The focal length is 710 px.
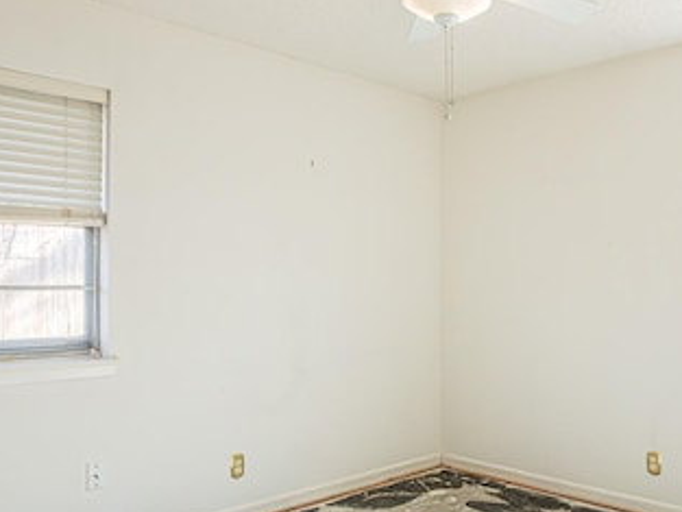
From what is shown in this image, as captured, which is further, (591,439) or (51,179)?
(591,439)

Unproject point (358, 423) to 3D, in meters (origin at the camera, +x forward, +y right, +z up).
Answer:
(4.19, 0.11, -1.01)

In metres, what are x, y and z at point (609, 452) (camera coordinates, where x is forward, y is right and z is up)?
(3.72, 1.48, -1.08)

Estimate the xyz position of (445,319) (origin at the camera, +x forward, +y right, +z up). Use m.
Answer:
(4.67, 0.71, -0.43)

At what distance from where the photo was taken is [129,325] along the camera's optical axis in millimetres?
3289

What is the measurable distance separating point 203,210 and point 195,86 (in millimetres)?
604

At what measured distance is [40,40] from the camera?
309 centimetres

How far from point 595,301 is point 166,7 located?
2.64 metres

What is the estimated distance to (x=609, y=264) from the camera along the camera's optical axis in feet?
12.4

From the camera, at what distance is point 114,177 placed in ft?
10.7

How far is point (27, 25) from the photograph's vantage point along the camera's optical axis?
3052 mm

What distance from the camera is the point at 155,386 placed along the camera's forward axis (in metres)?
3.36

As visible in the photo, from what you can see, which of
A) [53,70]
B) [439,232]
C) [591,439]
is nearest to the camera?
[53,70]

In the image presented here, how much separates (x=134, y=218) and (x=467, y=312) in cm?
221

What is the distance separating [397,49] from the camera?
3722 millimetres

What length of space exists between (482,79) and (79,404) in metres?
2.82

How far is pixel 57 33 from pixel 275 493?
2.44 m

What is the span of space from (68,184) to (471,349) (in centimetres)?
258

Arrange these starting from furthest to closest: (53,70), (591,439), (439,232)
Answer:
(439,232) > (591,439) > (53,70)

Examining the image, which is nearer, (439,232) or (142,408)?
(142,408)

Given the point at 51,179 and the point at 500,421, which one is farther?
the point at 500,421

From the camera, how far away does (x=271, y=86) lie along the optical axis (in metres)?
3.85

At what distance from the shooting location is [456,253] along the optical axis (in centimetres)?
461
